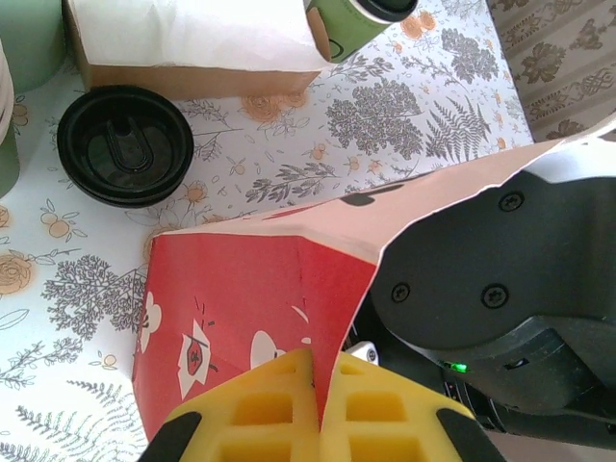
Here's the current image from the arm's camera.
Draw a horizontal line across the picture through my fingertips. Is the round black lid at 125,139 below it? No.
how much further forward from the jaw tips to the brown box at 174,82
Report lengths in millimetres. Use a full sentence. The forward offset of the brown box at 174,82 from the gripper's fingertips along the tool axis is 255 millimetres.
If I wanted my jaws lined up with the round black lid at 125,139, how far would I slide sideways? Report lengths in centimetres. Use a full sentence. Relative to the jaws, the side-to-side position of the round black lid at 125,139 is 14.5 centimetres left.
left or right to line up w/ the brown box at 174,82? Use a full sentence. Measured against the claw, the brown box at 174,82 lies left.
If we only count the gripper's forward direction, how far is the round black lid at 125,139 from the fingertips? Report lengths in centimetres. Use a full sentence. To be level with the round black lid at 125,139, the gripper must still advance 21.9 centimetres.
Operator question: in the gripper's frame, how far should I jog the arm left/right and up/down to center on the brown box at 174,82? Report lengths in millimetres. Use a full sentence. The sideways and vertical offset from the gripper's axis to the brown box at 174,82 is 114 millimetres left and 49 millimetres up.
